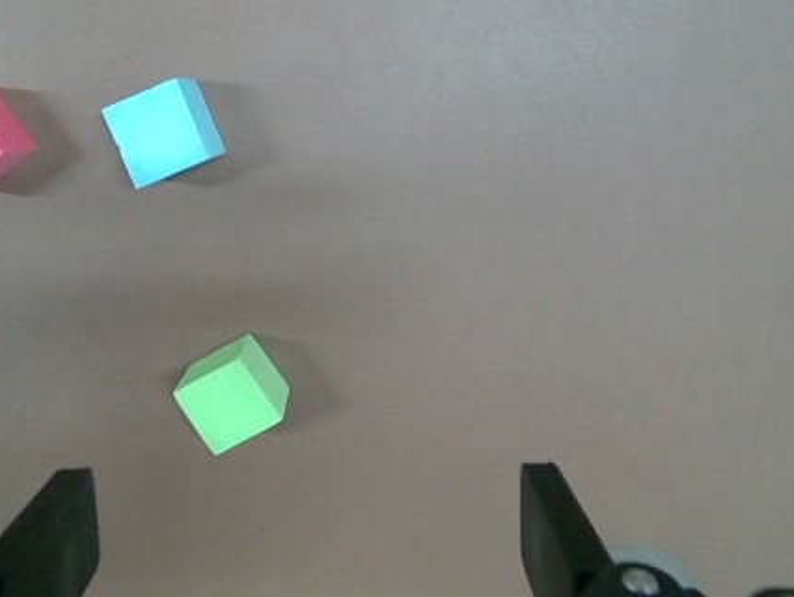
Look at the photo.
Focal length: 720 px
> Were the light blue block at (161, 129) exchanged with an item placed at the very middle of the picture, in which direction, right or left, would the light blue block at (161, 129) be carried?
Right.
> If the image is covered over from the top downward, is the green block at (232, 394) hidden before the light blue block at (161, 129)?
No.
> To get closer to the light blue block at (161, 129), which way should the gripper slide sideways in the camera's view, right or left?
Left.
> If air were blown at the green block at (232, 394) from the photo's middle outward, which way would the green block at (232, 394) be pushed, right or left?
Left.
